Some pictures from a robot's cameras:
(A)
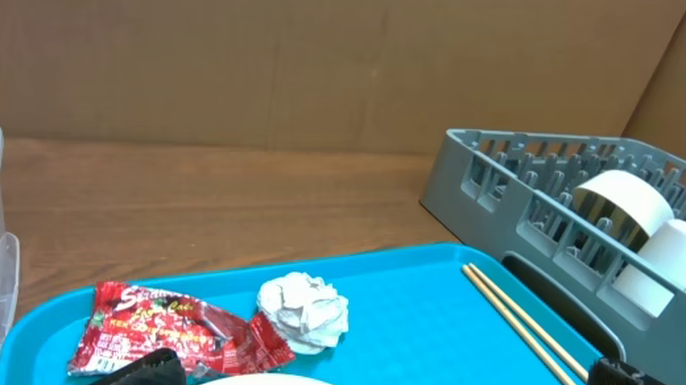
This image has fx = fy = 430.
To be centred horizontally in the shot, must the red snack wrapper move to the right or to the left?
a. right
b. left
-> a. right
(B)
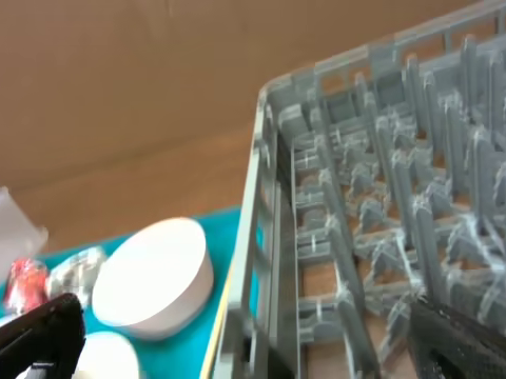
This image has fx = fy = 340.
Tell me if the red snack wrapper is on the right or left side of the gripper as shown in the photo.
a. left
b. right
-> a. left
